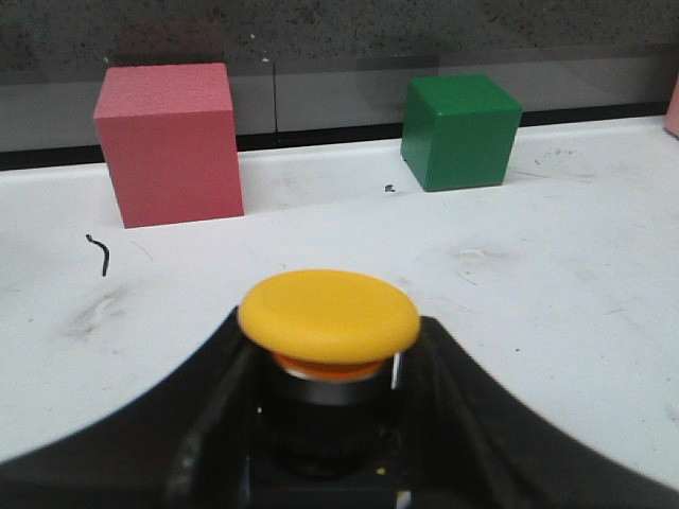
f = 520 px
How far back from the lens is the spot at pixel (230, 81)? About 30.4 centimeters.
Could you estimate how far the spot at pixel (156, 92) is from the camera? About 24.7 centimeters.
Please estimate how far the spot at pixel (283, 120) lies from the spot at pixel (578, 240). About 18.8 centimeters.
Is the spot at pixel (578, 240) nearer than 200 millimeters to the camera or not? Nope.
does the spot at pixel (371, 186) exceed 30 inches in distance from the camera Nope.
